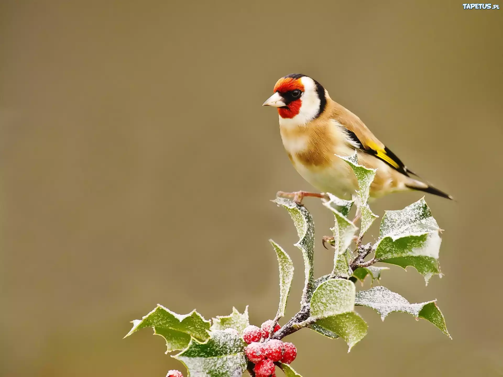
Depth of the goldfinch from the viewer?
0.388 meters

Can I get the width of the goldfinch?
0.058 meters

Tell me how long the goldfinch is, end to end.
0.116 meters

